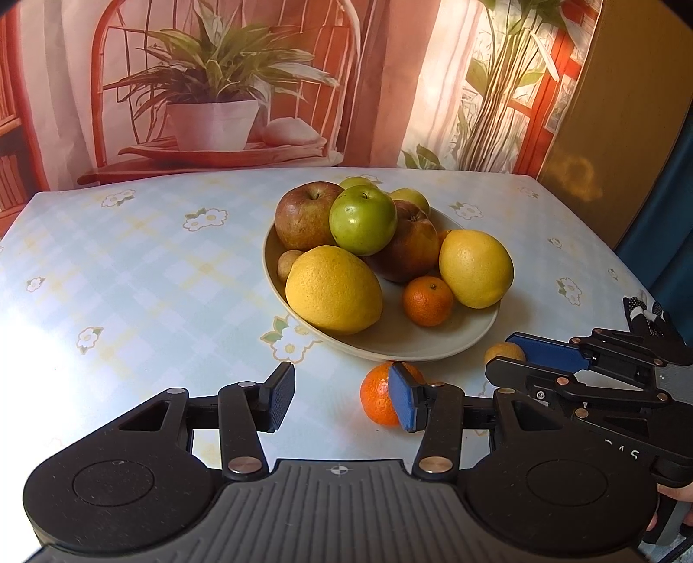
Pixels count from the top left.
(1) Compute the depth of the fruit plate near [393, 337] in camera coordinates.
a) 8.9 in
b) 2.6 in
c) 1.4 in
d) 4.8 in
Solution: a
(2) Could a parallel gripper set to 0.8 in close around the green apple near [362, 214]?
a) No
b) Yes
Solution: a
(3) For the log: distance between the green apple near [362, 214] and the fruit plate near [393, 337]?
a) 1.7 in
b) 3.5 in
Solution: b
